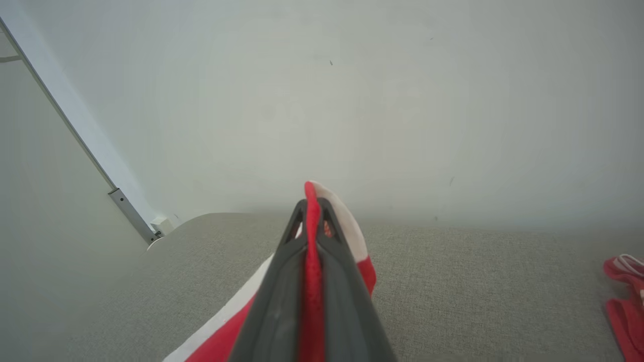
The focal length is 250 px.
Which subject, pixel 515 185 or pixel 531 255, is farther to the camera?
pixel 515 185

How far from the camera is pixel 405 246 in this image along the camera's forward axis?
0.30 meters

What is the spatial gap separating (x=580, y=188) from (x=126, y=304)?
644mm

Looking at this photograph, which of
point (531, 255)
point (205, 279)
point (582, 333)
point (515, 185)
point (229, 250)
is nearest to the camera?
point (582, 333)

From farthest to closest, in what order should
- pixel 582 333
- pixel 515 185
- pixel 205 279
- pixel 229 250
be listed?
pixel 515 185 > pixel 229 250 > pixel 205 279 > pixel 582 333

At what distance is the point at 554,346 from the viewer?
0.590 feet

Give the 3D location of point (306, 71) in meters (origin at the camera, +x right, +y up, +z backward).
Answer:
(-0.023, 0.168, -0.383)

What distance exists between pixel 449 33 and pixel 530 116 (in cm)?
16.1

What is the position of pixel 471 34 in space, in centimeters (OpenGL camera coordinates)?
(19.4, 18.8, -31.1)

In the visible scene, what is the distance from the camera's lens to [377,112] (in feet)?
1.27

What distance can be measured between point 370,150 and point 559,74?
263 mm

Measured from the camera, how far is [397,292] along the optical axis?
245mm

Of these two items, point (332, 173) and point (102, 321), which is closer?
point (102, 321)

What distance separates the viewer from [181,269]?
1.077 ft

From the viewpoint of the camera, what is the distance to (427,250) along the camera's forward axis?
0.948 feet

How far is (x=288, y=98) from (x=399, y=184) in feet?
0.80

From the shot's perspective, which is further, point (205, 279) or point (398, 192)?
point (398, 192)

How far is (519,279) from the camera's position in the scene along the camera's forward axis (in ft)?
0.77

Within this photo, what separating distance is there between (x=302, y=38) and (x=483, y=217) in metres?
0.42

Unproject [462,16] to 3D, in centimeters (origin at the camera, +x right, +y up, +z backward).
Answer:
(17.8, 20.8, -30.5)

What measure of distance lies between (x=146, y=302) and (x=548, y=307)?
0.42 m

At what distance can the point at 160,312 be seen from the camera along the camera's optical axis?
273 millimetres

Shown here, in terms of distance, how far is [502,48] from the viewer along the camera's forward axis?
30.6 cm
